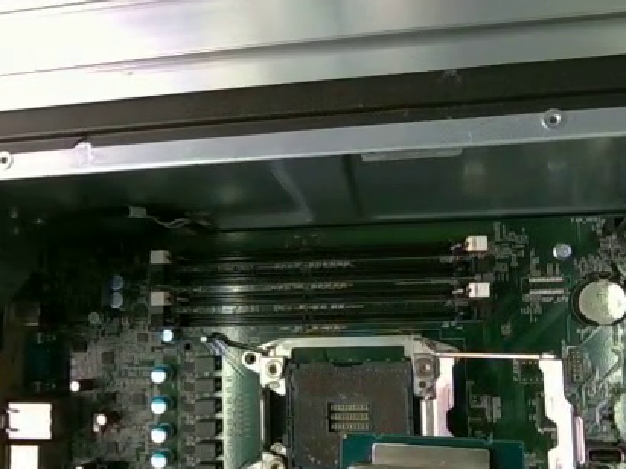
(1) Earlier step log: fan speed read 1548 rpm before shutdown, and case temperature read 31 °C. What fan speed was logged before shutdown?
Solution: The fan speed logged before shutdown was 1548 rpm.
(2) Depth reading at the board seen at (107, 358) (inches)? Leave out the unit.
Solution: 12.1
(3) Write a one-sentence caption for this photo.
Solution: The inside of an open computer case shows a green motherboard with memory slots, an open processor socket and a chip near the bottom edge.
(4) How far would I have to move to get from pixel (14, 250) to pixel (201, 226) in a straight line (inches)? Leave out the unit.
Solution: 3.5
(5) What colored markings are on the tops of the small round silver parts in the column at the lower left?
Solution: Light blue markings
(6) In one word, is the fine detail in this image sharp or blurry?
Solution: Blurry
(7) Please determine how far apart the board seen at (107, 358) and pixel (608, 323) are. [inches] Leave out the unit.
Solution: 9.6
